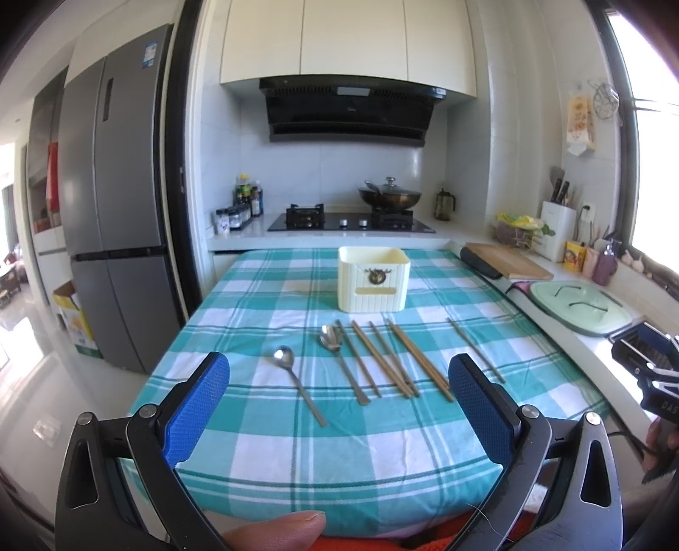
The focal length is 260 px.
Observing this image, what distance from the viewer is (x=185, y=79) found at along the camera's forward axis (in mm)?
639

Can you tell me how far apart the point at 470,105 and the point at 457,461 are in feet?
4.948

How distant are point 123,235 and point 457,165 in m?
1.782

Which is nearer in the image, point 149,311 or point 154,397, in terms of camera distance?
point 154,397

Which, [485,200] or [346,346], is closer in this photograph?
[346,346]

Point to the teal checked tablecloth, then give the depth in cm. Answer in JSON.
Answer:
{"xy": [339, 457], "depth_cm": 27.7}

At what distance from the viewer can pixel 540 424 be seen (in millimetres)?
55

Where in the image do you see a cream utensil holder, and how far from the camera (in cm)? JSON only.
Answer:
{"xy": [374, 278], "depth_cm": 57.6}

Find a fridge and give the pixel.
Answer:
(115, 212)

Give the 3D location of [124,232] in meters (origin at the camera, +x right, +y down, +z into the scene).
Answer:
(-0.963, -0.218, 0.880)

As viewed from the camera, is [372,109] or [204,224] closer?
[204,224]

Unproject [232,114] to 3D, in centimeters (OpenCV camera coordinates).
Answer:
(-56.0, -88.7, 111.3)

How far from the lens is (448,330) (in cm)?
54.5

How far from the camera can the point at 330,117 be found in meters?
1.186

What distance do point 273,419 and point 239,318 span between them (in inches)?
11.95

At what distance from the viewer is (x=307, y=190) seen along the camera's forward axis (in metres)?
1.490

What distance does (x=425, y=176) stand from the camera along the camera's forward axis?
148.0 cm

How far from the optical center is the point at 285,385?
0.400m

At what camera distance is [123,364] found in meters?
1.185

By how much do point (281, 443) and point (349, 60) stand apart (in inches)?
53.34
